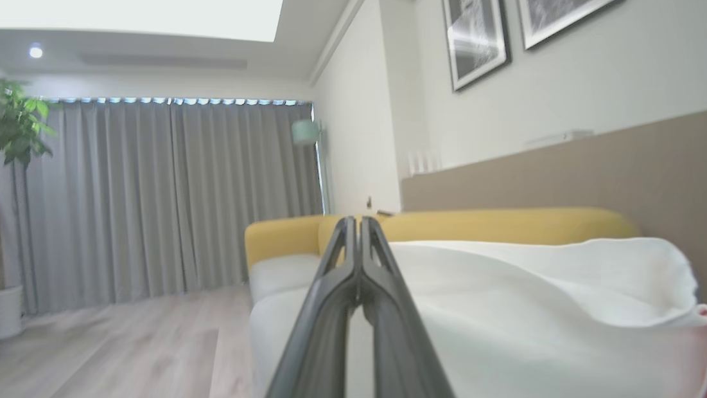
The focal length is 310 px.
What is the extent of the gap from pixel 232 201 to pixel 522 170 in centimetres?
298.6

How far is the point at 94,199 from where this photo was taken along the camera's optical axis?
2.956 m

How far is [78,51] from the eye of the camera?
266.4 centimetres

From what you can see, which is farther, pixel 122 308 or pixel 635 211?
pixel 122 308

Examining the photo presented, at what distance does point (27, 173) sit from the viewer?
2772 millimetres

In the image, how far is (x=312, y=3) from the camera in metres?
2.423

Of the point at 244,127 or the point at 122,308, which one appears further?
the point at 244,127

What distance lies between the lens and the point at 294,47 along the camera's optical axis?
3019mm

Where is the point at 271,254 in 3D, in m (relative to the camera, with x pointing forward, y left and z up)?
(2.726, 0.716, -0.485)

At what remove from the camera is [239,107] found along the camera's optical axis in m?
3.491

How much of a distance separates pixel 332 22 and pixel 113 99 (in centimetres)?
229.4

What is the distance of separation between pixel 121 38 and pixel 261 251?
2.159 metres

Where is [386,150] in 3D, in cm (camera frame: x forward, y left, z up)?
(211.4, -21.8, 32.5)

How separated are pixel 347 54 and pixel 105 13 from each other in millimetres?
1882

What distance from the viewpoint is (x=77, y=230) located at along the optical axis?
2890 millimetres

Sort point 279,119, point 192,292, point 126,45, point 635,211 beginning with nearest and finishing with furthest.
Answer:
point 635,211 → point 126,45 → point 192,292 → point 279,119

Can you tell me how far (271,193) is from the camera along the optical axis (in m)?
3.556

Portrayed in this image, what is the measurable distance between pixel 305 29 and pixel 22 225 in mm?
3126

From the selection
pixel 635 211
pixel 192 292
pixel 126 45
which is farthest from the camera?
pixel 192 292

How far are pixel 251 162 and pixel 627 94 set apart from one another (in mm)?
3219

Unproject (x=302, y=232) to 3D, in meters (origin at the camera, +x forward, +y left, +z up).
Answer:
(2.772, 0.449, -0.293)

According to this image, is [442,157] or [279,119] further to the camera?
[279,119]

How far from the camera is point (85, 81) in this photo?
294.4 cm
